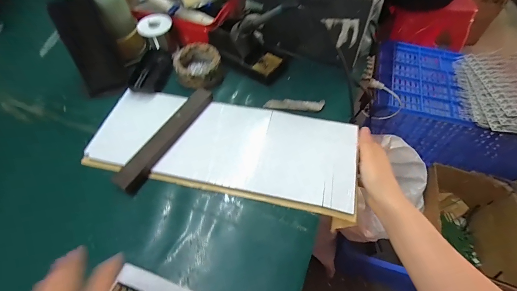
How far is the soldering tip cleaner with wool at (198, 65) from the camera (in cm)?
50.8
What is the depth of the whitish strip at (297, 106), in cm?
47.7
